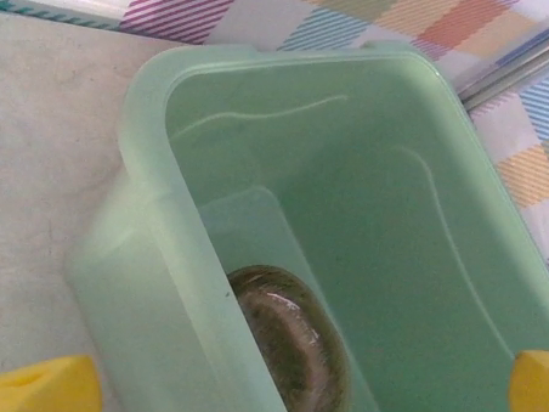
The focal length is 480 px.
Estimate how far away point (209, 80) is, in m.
0.205
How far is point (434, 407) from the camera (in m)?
0.395
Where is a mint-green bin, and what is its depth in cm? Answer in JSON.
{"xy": [337, 167], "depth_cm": 39.9}
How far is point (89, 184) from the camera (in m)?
0.348
